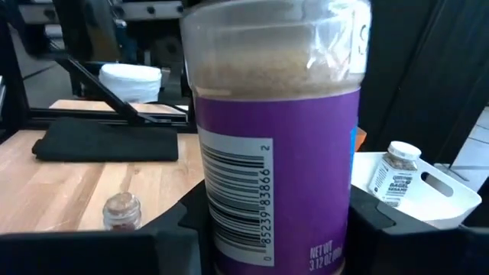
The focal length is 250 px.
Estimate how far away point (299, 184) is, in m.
0.06
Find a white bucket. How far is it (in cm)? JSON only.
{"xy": [438, 202], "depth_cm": 40.1}
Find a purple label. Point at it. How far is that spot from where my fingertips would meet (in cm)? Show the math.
Where the fingertips would meet: pixel (270, 180), depth ≈ 10.9 cm
Purple label: pixel (276, 144), depth ≈ 5.8 cm
Forward = object depth - fingertip depth = 5.8 - 10.9 = -5.1 cm
Right of the fingertips ≈ -0.4 cm
Down from the fingertips ≈ -1.7 cm
Distance = √(forward² + right² + down²) = √((-5.1)² + (-0.4)² + (-1.7)²) = 5.4 cm
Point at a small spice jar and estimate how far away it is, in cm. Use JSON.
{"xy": [396, 171], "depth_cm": 39.7}
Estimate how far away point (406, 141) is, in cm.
154.6
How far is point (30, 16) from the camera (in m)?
0.15
